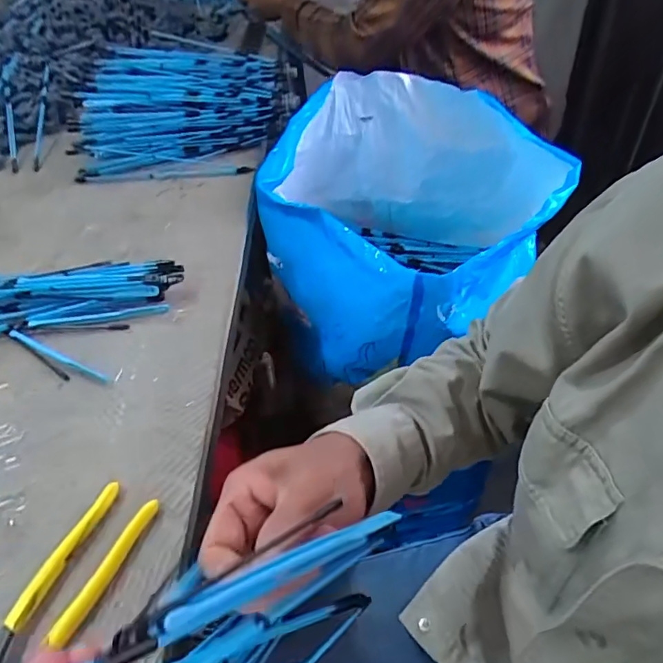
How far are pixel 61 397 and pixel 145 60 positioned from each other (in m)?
0.52

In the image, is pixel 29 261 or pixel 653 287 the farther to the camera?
pixel 29 261

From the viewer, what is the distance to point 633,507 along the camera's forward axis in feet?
0.72

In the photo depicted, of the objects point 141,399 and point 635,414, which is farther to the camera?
point 141,399

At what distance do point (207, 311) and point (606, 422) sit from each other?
0.40 metres

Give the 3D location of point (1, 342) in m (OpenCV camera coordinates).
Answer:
(-0.336, 0.012, 0.512)

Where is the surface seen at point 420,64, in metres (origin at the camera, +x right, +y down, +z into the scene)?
(0.160, -0.484, 0.913)

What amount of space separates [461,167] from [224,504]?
695mm

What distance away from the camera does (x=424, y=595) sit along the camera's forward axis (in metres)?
0.48

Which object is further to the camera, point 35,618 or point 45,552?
point 45,552

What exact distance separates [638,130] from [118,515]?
4.833ft

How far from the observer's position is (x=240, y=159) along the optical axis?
0.74 m

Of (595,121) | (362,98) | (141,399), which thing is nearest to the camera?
(141,399)

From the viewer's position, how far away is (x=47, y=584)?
1.124 feet

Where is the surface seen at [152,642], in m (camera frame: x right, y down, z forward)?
(-0.064, 0.111, 0.180)

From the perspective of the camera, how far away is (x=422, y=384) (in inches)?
14.39

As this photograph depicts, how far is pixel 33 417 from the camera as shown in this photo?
45.2 cm

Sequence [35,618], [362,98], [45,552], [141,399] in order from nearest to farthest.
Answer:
[35,618] < [45,552] < [141,399] < [362,98]

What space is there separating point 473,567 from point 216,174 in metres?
0.58

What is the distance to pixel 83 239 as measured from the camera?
619mm

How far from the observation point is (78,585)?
0.35 m

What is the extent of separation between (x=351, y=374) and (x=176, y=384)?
0.801 ft

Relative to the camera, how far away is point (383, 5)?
0.81m
